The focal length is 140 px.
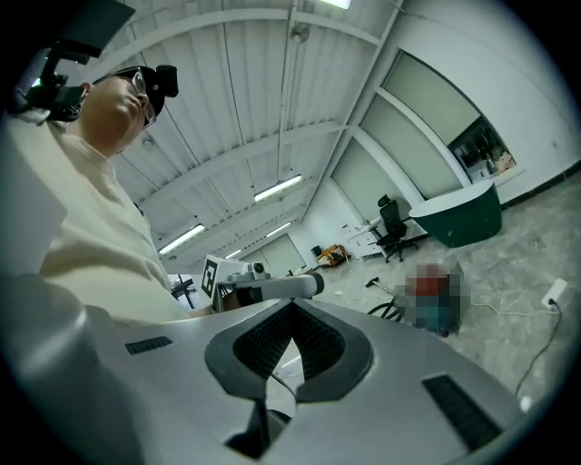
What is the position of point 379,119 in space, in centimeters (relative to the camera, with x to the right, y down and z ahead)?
(156.6, -201.8, 179.1)

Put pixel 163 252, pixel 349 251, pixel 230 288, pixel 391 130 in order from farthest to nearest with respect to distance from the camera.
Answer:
pixel 349 251 → pixel 163 252 → pixel 391 130 → pixel 230 288

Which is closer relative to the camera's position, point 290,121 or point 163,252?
point 290,121

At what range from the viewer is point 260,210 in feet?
12.881

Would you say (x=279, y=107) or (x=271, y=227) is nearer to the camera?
(x=279, y=107)

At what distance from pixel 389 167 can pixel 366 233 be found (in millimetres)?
1452

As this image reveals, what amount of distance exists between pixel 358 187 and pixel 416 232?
5.655 feet

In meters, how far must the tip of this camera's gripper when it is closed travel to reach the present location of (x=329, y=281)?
3.889

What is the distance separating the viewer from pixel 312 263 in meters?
5.326

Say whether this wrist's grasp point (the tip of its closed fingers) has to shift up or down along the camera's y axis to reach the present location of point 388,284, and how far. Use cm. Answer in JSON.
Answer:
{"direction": "down", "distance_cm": 69.3}

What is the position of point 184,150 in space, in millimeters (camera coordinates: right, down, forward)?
(-1347, -1040, 1329)

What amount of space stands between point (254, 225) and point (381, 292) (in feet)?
13.487

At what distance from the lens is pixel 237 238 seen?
476.1 cm

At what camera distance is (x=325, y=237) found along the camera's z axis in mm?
5595

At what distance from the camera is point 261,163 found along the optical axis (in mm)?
2360

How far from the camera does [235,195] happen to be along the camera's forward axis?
2.772m

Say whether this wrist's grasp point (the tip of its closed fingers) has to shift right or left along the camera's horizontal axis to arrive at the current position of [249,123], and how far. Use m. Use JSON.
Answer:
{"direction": "left", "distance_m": 0.561}

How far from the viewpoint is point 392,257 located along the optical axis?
237.1 cm

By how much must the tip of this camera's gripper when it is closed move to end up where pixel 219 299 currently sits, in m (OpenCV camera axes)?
(-0.087, 0.034, 0.051)

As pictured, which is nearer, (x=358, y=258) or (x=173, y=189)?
(x=173, y=189)

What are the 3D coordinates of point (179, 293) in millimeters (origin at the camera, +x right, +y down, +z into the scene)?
(-5397, 2963, 5232)

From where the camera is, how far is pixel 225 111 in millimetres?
1217

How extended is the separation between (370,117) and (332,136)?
919mm

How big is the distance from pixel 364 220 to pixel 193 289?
24.370 feet

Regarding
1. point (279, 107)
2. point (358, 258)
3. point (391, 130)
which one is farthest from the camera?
point (358, 258)

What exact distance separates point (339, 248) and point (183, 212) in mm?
4698

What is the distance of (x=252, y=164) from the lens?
2.270 metres
